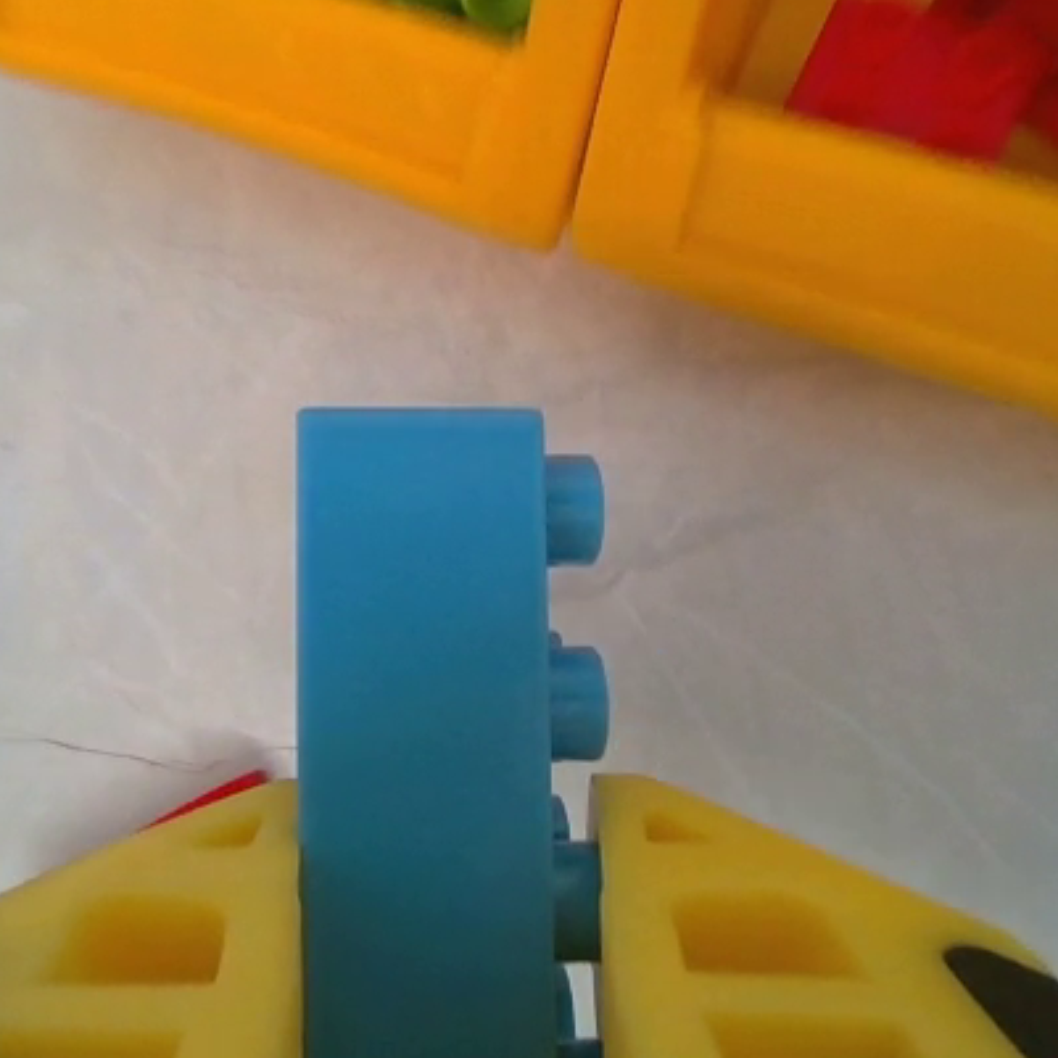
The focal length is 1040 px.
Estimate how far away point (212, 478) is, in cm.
18.7
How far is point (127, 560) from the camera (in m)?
0.186
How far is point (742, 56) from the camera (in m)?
0.172
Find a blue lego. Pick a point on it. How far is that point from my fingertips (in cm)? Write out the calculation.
Where the fingertips would meet: pixel (450, 838), depth: about 9.3 cm
Blue lego: pixel (441, 898), depth: about 7.4 cm
Forward = object depth - fingertip depth = 7.4 - 9.3 = -1.9 cm
Right of the fingertips: about -0.1 cm
Down from the fingertips: about -0.3 cm
Straight-line distance = sqrt(forward^2 + right^2 + down^2) = sqrt((-1.9)^2 + (-0.1)^2 + (-0.3)^2) = 1.9 cm
